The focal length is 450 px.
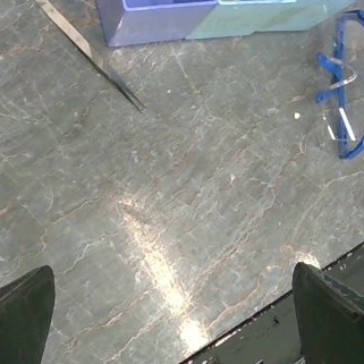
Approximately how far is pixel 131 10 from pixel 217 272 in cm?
22.7

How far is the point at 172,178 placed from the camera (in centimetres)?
39.2

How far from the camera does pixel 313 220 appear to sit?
444mm

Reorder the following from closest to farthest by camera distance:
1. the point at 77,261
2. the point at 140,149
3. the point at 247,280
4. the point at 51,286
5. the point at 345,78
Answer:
the point at 51,286 → the point at 77,261 → the point at 140,149 → the point at 247,280 → the point at 345,78

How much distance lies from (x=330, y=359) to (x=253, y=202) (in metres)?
0.314

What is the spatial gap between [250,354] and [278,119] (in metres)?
0.226

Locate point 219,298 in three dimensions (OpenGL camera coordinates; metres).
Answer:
(0.034, -0.106, -0.396)

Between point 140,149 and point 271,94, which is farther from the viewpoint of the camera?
point 271,94

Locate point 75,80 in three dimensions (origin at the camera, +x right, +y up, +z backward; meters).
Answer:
(-0.088, 0.082, -0.370)

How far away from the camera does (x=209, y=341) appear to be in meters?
0.388

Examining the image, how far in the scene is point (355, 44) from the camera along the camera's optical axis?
1.607 ft

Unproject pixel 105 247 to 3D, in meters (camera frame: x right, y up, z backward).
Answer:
(-0.064, -0.054, -0.362)

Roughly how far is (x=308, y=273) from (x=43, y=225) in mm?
262

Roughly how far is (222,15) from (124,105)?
10.8cm

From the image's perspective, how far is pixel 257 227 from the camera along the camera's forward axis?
0.419 metres

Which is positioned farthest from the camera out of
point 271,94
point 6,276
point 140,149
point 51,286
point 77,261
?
point 271,94

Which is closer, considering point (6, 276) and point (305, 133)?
point (6, 276)

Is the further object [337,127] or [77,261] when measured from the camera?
[337,127]

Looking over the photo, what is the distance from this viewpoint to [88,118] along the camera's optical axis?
0.370m

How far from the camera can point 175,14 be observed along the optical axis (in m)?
0.344

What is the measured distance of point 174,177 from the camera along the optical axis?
0.393 m

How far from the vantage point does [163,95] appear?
0.398m

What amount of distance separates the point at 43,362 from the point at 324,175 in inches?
12.51
